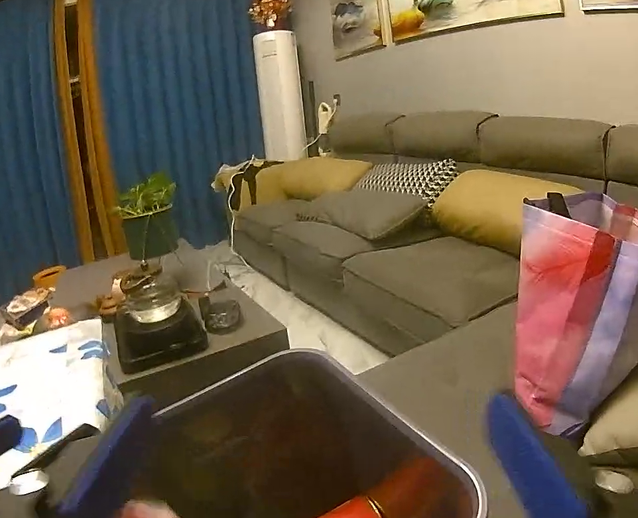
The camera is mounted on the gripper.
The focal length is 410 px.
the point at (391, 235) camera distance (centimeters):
169
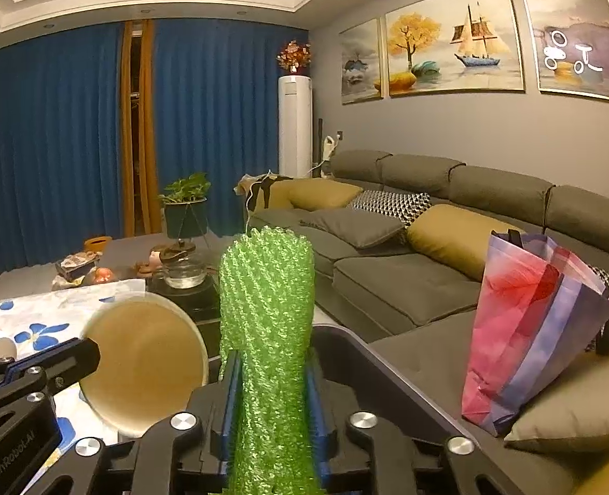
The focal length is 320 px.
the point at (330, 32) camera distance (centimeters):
286
